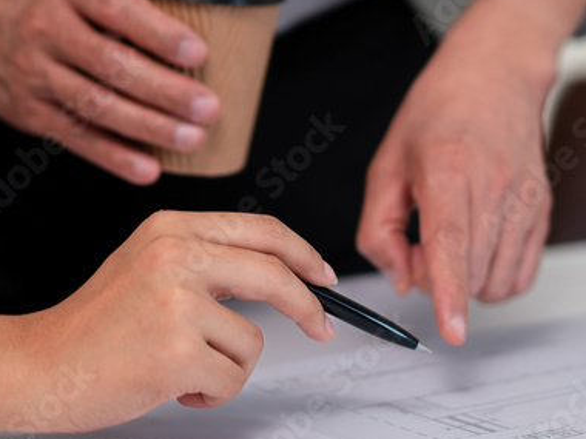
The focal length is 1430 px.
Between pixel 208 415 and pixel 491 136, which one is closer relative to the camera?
pixel 208 415

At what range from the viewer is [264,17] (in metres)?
0.89

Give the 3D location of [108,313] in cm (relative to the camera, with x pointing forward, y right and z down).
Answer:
(74, -9, 5)

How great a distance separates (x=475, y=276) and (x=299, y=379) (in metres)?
0.14

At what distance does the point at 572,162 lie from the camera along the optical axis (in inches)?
63.8

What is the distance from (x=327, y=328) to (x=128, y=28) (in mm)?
229

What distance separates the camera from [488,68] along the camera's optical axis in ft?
3.33

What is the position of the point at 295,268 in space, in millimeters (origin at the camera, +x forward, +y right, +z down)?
(775, 1, 27)

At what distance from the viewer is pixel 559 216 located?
1.63 m

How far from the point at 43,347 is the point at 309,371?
22 centimetres

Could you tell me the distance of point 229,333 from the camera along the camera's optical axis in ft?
2.41

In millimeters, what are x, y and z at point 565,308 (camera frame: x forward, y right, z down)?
(1101, 211, 69)

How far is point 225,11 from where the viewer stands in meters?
0.86

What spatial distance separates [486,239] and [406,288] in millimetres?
62

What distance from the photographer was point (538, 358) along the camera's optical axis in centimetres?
95

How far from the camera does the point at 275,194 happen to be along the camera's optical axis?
3.76 ft

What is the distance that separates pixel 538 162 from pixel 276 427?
0.31 metres

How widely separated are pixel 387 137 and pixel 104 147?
7.7 inches

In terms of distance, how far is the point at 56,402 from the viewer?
29.2 inches
